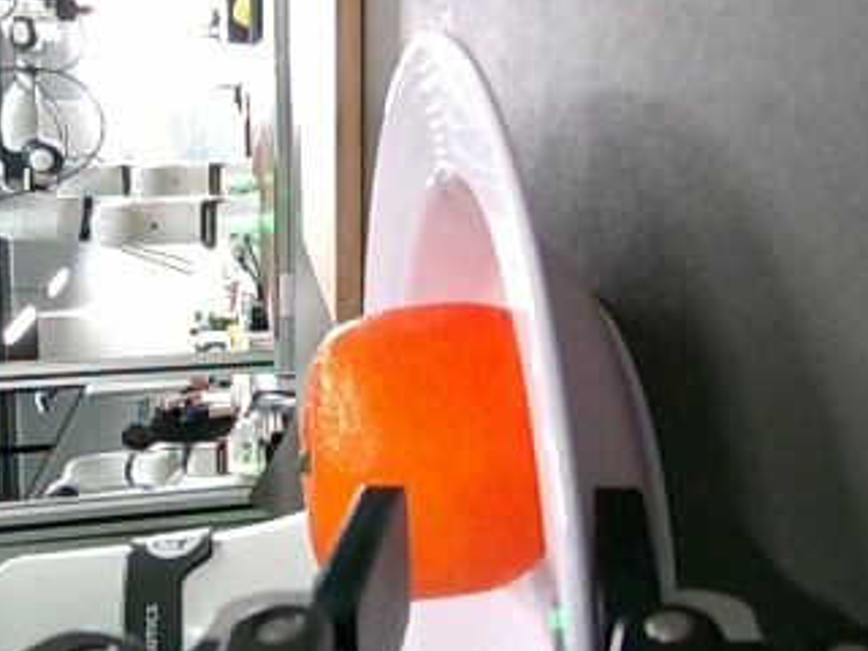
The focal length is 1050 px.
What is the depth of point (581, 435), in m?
0.16
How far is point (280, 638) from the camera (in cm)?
11.6
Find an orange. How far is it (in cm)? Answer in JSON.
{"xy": [416, 400], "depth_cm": 20.2}
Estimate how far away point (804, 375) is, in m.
0.14
